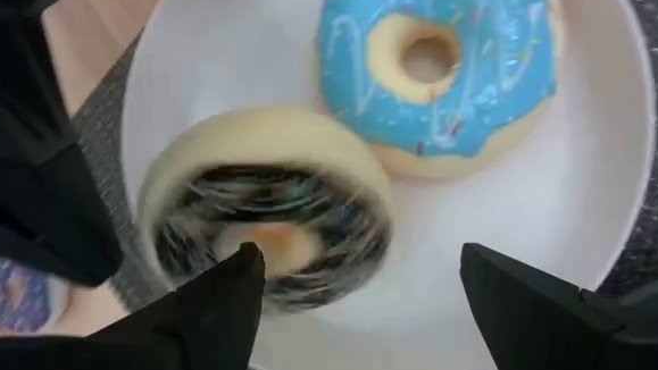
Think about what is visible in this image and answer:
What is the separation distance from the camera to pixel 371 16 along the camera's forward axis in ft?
0.397

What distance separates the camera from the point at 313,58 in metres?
0.156

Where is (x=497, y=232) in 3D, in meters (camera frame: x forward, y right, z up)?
(0.136, 0.062, -0.017)

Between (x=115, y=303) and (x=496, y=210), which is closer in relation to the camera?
(x=496, y=210)

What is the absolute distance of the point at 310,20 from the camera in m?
0.155

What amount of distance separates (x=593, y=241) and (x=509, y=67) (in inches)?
2.41

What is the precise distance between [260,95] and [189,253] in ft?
0.267

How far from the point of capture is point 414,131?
0.389 ft

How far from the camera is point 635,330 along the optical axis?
2.27 inches

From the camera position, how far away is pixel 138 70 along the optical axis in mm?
161

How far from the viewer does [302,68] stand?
15.8 cm

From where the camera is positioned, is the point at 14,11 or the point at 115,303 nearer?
the point at 14,11

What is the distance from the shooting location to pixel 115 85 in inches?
7.53

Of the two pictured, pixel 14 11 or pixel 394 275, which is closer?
pixel 14 11

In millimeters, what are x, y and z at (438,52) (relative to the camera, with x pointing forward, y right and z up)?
(124, 36, 44)

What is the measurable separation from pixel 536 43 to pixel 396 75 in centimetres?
4.2

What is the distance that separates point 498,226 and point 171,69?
0.151m
